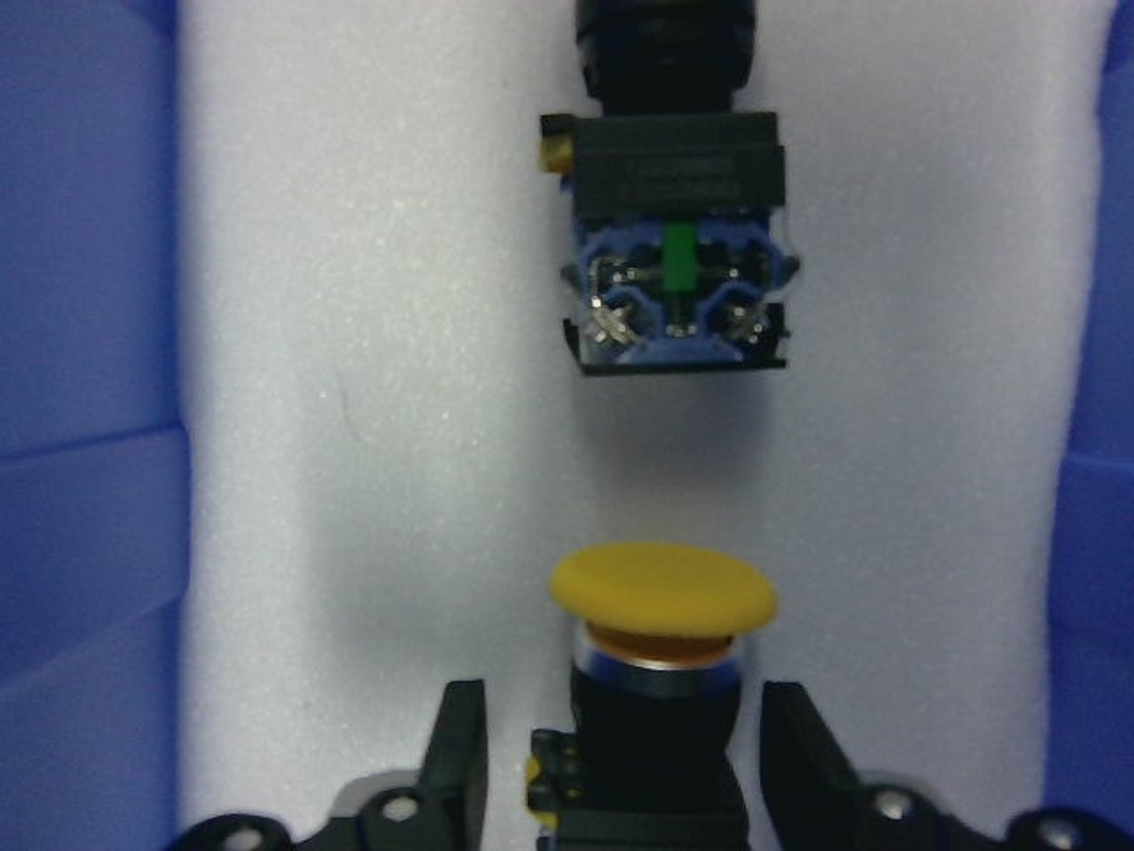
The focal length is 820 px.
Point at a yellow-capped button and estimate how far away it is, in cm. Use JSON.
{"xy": [635, 585], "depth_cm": 14.1}
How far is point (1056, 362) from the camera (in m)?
0.157
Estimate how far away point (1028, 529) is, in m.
0.160
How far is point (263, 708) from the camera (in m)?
0.162
